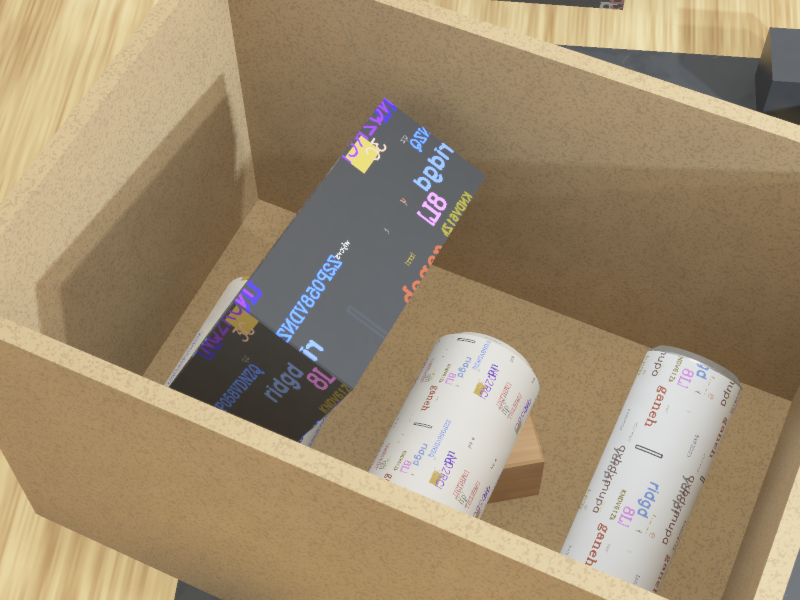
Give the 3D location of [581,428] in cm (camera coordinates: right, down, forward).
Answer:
(10.7, 7.6, 81.4)

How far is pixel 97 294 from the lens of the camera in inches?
29.10

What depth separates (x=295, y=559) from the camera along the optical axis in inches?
25.73

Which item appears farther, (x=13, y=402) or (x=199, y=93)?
(x=199, y=93)

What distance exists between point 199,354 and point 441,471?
5.20 inches

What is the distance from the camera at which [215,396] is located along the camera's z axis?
685 millimetres

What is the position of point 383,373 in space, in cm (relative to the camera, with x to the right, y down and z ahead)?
(-1.0, 4.4, 83.5)

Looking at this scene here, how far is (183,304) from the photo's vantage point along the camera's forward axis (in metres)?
0.854

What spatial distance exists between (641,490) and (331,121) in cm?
27.9

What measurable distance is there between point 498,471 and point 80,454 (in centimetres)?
20.9

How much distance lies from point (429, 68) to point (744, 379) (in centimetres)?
27.3

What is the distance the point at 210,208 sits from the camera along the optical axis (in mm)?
839

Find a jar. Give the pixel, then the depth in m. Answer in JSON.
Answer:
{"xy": [459, 422], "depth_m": 0.696}

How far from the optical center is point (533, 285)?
846mm

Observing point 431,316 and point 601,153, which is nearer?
point 601,153

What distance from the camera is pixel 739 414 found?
818 millimetres

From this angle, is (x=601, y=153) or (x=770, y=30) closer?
(x=601, y=153)

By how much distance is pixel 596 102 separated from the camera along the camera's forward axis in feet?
2.270
